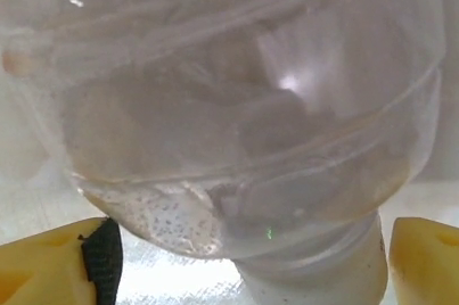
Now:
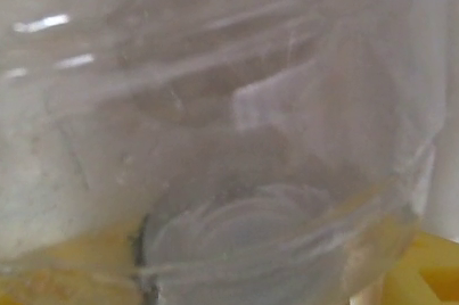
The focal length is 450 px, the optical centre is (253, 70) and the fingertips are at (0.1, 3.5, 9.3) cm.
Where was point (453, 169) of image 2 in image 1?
[443, 148]
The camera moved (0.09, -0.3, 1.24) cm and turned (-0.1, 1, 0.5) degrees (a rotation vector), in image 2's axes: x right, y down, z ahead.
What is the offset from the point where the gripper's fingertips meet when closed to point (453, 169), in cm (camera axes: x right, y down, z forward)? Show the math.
Same point in image 1: (443, 148)
Lens distortion: small
Without the rotation = (443, 148) rotated by (0.1, -1, -0.5) degrees = (434, 145)
Shift in y = 145 − 169 = -24 px
Pixels from centre = 145 − 70 = 75 px
Depth = (focal length × move down − pixels from centre × move ahead) / shift = (450 × (-0.3) − 75 × 1.24) / (-24) = (-135 − 93) / (-24) = -228 / (-24) = 9.5 cm
Right of the camera = (x − centre x) × depth / focal length = (453 − 253) × 9.5 / 450 = 4.2 cm
Down from the camera = (y − centre y) × depth / focal length = (169 − 70) × 9.5 / 450 = 2.1 cm
From the fingertips = (right, down, depth) − fingertips = (4.2, 2.1, 9.5) − (0.1, 3.5, 9.3) = (4.1, -1.4, 0.2) cm
Is that point where the fingertips would close? maybe
